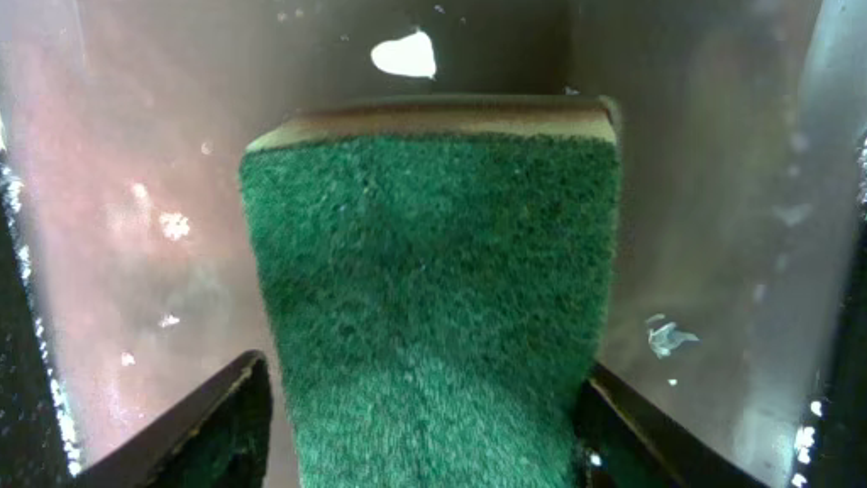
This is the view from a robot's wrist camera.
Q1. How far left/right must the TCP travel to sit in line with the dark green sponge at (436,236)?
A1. Right: 0.3 cm

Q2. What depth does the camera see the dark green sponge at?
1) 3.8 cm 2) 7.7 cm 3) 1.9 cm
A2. 2

